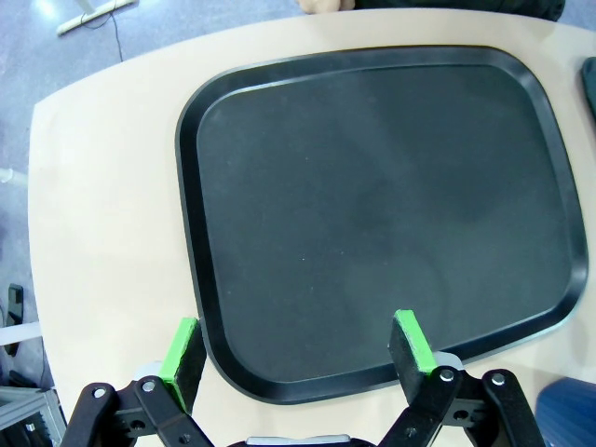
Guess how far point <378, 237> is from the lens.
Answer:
24.9 cm
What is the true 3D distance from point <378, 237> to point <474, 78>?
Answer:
18.0 cm
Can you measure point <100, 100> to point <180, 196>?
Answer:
14.2 cm
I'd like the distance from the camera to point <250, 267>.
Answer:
24.9 cm
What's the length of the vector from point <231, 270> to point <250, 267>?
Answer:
1.5 cm
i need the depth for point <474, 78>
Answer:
26.2 cm
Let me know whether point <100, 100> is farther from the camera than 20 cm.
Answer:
yep
